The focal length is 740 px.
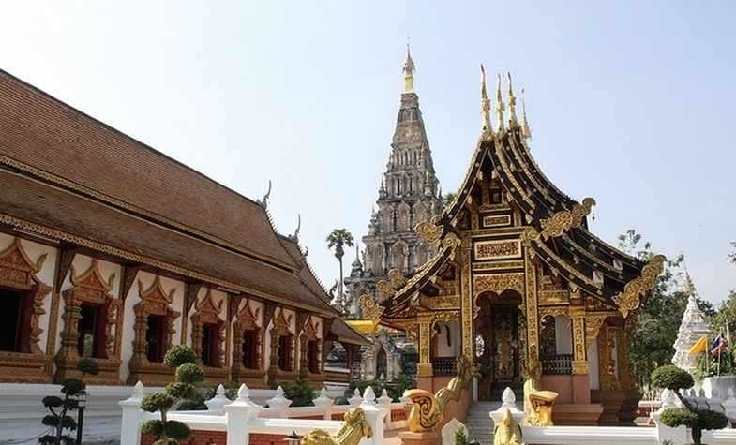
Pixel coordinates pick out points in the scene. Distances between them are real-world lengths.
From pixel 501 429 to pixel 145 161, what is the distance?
15.2 metres

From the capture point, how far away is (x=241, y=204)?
87.5 feet

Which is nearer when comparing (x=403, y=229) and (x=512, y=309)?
(x=512, y=309)

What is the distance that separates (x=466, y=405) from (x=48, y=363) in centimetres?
736

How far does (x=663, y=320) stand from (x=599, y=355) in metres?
21.8

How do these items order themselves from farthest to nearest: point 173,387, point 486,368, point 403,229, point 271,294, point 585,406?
point 403,229 > point 271,294 > point 486,368 > point 585,406 > point 173,387

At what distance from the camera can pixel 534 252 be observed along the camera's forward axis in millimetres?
12141

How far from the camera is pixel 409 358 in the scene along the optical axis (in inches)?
2127

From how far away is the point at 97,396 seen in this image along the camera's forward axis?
1378cm

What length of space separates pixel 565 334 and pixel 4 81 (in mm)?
12934

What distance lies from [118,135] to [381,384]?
13.3m

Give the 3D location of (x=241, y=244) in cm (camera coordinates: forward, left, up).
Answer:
(2269, 390, -66)

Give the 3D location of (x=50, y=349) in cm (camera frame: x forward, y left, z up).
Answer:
(1310, 565, -227)

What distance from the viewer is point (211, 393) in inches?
601

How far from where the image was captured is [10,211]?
11.9 m

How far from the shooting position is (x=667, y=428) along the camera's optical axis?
797 cm

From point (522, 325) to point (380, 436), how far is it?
5674mm

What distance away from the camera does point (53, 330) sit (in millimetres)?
13258

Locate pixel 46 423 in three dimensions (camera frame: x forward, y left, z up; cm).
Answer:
(1065, 465, -291)

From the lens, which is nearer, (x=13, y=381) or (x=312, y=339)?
(x=13, y=381)

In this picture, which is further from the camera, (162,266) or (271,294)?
(271,294)

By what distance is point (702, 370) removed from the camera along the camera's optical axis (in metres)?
18.9

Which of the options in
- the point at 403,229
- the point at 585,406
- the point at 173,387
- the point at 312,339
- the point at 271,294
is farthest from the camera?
the point at 403,229
